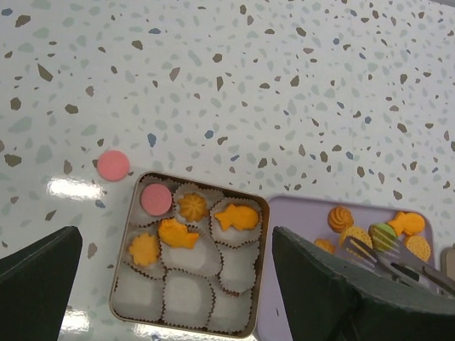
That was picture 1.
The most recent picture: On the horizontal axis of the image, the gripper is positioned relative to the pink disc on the right.
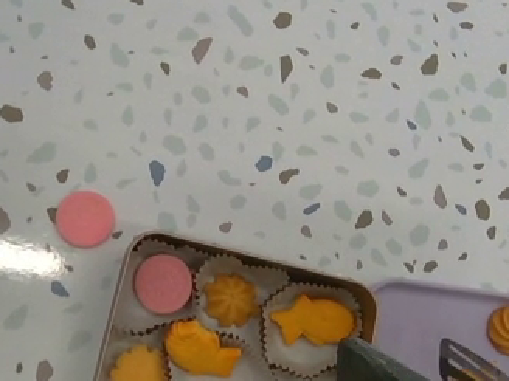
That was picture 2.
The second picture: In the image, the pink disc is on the left.
